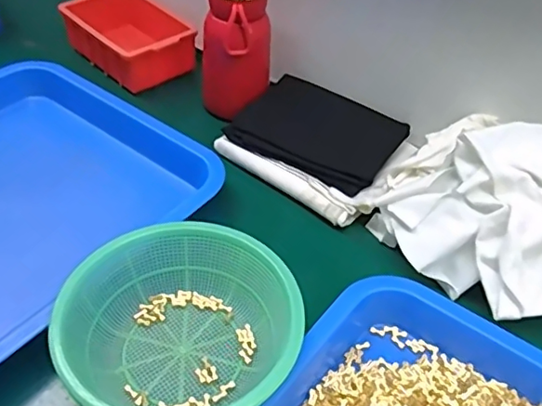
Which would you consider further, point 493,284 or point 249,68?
point 249,68

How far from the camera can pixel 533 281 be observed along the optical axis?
431 millimetres

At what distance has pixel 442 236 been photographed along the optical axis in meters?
0.453

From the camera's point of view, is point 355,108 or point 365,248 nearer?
point 365,248

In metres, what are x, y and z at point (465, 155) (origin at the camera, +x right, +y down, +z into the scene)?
(0.155, -0.038, 0.451)

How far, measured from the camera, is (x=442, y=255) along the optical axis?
17.83 inches

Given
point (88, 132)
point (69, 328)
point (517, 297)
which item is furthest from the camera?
point (88, 132)

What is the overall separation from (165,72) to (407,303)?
0.397 meters

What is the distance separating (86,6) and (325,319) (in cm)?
51.8

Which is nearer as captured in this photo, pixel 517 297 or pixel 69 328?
pixel 69 328

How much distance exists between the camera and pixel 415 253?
460 millimetres

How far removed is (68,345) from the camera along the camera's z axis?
36.3 cm

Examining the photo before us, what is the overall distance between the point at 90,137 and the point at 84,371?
262 millimetres

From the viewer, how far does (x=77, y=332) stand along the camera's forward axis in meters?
0.379

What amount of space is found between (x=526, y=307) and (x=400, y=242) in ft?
0.352

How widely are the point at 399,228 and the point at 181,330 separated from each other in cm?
19.8

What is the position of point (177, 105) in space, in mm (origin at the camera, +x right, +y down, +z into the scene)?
(-117, -122, 706)

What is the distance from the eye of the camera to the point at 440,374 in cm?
39.6

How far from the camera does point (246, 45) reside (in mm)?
558

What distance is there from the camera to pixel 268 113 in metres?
0.590

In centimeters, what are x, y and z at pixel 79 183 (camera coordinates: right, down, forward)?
(-18.2, -1.9, 53.4)

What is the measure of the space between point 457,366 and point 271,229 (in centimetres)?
19.5

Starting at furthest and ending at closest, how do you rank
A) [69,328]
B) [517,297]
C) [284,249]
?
[284,249]
[517,297]
[69,328]
